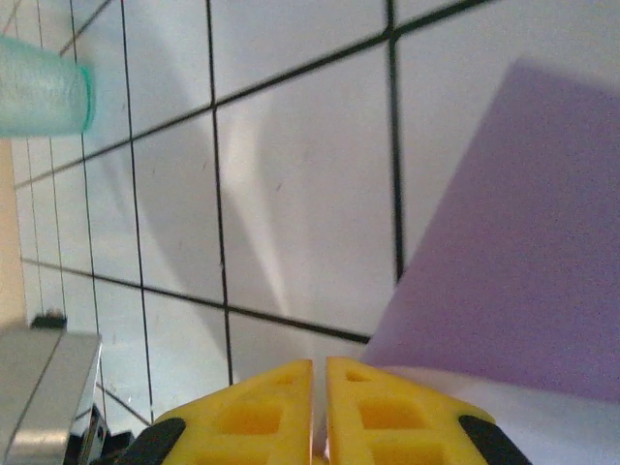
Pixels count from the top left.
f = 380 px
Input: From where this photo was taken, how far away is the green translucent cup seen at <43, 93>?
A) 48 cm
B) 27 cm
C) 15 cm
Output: B)
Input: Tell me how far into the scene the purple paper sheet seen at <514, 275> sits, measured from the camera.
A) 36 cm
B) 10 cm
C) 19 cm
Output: B)
